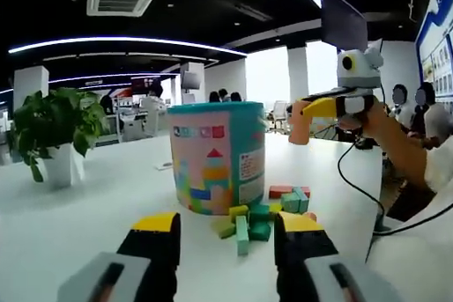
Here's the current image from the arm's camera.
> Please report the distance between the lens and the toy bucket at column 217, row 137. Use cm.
Estimated at 29.8 centimeters.
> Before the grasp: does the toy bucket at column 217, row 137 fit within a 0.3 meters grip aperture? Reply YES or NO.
YES
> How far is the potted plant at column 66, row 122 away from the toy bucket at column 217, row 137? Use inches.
About 15.9 inches.
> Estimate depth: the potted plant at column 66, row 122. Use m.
Depth: 0.358 meters.
